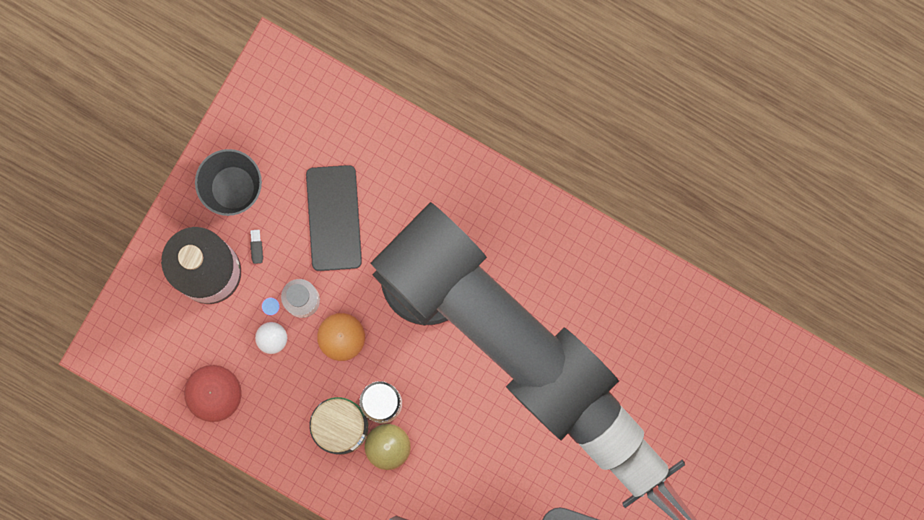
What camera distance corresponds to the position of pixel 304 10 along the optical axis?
18.177ft

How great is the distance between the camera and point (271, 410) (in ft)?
14.98

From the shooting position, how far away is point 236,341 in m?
4.57

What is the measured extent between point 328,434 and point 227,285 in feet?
0.78

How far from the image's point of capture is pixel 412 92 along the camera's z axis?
5531 millimetres

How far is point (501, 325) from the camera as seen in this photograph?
4.06 m

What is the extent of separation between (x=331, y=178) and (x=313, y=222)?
0.209 feet

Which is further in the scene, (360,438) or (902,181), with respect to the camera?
(902,181)

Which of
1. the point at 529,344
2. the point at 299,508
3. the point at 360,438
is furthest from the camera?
the point at 299,508

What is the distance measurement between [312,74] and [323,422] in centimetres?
48.6

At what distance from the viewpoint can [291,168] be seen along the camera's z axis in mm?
4586

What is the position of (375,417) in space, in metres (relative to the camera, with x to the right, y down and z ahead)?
(-0.113, 0.207, 4.430)

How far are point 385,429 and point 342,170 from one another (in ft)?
1.17

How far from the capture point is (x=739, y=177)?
5.52m

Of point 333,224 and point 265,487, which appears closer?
point 333,224

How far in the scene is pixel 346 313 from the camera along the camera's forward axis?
453.8 cm

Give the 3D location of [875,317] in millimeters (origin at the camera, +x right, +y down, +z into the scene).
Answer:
(673, 93, 5506)
